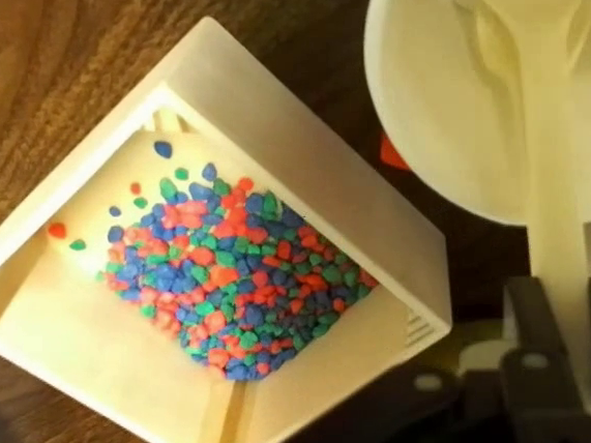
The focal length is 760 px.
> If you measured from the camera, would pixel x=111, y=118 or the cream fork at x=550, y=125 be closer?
The cream fork at x=550, y=125.
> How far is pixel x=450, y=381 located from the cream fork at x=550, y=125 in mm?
83 mm.
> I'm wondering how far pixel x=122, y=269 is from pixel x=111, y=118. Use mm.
82 mm.
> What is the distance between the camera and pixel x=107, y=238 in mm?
342 mm.
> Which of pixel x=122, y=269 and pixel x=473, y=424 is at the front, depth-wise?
Pixel x=473, y=424.
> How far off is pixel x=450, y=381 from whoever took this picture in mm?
118 mm.
